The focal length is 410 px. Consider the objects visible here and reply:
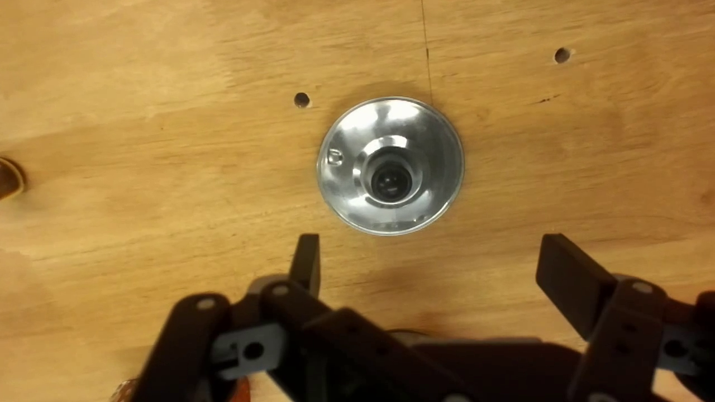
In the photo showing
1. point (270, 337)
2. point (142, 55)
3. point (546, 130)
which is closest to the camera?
point (270, 337)

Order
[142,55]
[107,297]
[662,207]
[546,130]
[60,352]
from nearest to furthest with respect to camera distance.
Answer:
1. [142,55]
2. [546,130]
3. [662,207]
4. [107,297]
5. [60,352]

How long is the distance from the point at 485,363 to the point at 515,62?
0.209 metres

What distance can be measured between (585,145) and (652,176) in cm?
5.4

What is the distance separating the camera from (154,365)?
0.084 meters

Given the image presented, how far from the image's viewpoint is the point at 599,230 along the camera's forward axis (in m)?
0.295

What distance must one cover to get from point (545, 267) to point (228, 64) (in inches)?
8.05

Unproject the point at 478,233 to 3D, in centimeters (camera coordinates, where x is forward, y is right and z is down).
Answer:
(29.5, 8.6, 2.1)

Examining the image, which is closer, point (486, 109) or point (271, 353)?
point (271, 353)

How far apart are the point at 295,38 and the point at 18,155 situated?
0.653 feet

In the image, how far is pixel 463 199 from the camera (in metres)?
0.283

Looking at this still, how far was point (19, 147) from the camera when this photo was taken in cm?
26.6

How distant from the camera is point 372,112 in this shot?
0.815 feet

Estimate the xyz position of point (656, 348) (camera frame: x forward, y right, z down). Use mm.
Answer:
(86, 62, 30)

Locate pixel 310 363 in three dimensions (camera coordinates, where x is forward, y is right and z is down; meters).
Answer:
(0.095, -0.011, 0.037)

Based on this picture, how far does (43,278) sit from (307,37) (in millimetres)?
267

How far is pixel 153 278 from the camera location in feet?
1.011

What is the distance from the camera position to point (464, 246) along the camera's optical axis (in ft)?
0.981

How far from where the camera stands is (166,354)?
88 mm

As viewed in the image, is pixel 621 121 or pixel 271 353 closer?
pixel 271 353

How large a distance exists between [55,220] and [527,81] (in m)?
0.330

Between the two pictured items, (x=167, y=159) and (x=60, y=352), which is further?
(x=60, y=352)

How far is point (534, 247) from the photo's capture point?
300 millimetres
